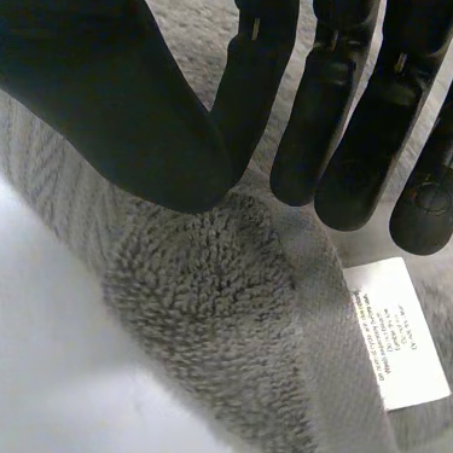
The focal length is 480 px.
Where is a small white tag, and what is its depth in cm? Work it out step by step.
Location: (394, 326)
Edges: (376, 263), (419, 404)
Size in pixels = sqrt((419 - 376)^2 + (404 - 263)^2) = 147 px
True size: about 5.2 cm
Depth = focal length * true size / size in pixels = 480 * 5.2 / 147 = 17.0 cm
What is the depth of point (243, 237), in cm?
14.5
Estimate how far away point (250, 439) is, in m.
0.126
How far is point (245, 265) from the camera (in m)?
0.143
